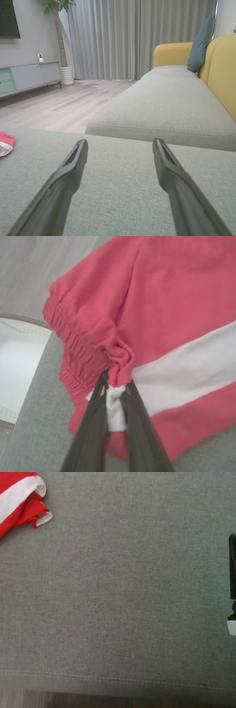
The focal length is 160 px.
The white laundry basket seen at (0, 367) — depth? -> 39.6 centimetres
Estimate depth: the garment seen at (200, 317). -> 10.0 centimetres
I'm trying to tell which is farther from the camera, the spot at (24, 254) or the spot at (59, 410). -> The spot at (24, 254)
Range to the spot at (65, 426)? -> 10.8 centimetres
What's the camera's distance to the spot at (96, 272)? -> 10.9 centimetres
